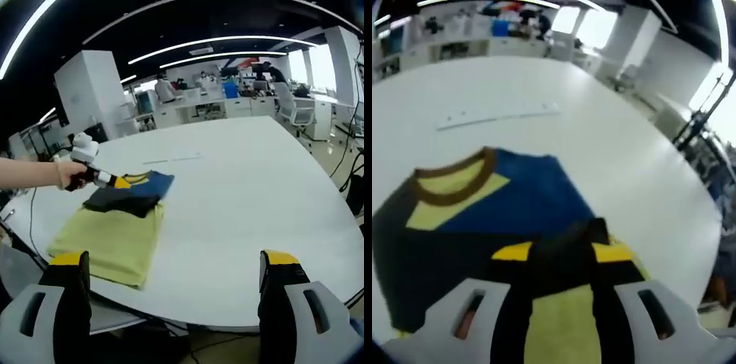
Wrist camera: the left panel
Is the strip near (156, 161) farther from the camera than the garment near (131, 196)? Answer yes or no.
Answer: Yes.
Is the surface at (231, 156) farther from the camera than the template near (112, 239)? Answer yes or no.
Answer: Yes.
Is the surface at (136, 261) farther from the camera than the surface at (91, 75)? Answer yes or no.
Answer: No.
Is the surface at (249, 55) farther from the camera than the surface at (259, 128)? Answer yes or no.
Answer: Yes.
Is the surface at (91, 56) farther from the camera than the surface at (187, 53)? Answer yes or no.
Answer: No.
